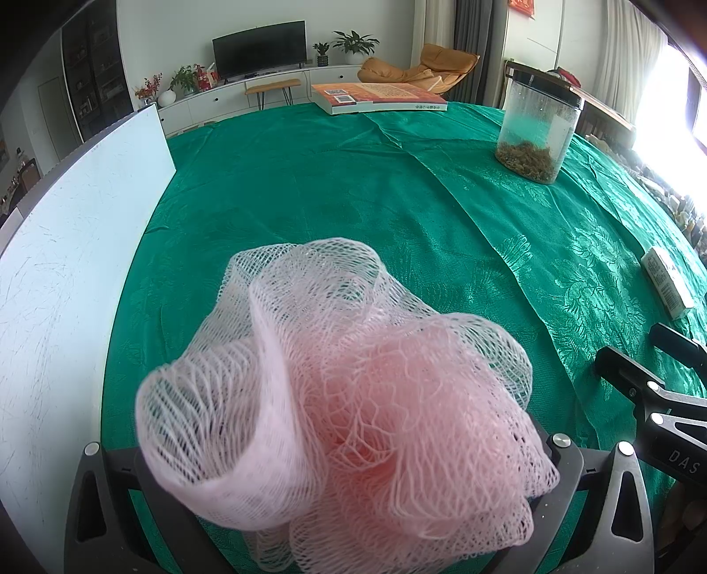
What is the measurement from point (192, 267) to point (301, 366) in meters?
0.122

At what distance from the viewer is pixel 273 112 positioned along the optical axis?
14.01 inches

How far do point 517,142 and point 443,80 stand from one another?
6.489ft

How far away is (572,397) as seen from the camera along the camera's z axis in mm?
103

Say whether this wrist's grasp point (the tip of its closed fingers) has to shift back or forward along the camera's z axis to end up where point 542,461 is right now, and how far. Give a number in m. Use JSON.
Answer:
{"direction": "back", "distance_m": 0.076}

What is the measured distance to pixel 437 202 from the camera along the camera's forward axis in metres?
0.191

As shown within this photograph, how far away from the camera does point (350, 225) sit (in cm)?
17.4

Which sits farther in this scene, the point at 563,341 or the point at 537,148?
the point at 537,148

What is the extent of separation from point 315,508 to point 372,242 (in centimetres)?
14.3

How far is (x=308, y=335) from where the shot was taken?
95mm

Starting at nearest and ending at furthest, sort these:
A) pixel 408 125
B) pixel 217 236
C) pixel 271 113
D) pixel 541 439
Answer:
pixel 541 439 < pixel 217 236 < pixel 408 125 < pixel 271 113

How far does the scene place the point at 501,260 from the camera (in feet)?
0.515

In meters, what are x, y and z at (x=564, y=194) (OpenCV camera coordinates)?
(0.234, -0.123, 0.221)

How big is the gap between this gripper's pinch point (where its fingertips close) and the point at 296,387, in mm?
52

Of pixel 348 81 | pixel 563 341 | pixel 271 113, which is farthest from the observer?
pixel 348 81

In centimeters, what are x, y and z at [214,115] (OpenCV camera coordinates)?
(-136.1, -180.2, 188.5)

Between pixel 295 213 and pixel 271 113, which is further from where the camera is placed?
pixel 271 113

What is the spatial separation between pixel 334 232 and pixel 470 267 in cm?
8.8

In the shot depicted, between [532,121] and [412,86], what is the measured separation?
0.337 meters

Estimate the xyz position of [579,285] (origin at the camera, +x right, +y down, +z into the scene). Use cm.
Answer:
(16.1, -1.3, 14.7)

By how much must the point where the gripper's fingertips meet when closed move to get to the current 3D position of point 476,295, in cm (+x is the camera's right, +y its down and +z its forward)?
(6.7, -3.9, 1.1)

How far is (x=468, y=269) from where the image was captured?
153mm

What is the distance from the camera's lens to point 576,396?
0.339 ft

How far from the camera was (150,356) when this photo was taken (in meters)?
0.119

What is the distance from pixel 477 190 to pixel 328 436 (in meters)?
0.221

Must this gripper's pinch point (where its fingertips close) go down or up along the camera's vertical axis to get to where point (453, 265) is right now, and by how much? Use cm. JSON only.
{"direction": "up", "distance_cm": 5.7}
